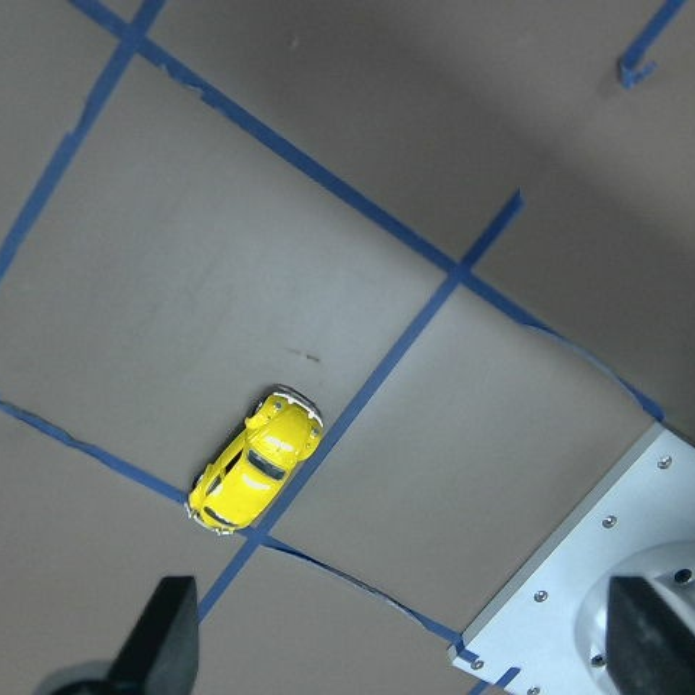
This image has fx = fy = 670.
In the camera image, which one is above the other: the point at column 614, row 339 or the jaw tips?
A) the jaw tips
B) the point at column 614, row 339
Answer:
B
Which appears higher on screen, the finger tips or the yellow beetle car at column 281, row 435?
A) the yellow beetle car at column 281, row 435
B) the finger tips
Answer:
A
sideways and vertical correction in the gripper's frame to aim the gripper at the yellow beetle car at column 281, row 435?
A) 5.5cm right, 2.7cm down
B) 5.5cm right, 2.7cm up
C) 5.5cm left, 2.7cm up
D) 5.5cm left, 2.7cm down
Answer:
D
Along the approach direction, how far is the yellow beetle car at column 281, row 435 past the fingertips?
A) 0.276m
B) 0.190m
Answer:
A
